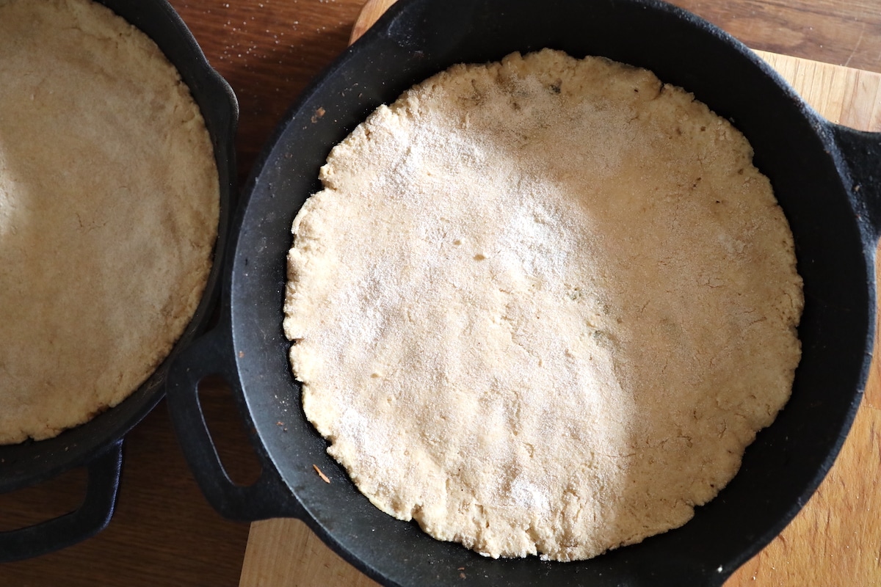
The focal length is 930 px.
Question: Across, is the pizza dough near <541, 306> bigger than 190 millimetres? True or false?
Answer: True.

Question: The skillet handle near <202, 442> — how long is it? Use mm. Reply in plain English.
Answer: Estimated 86 millimetres.

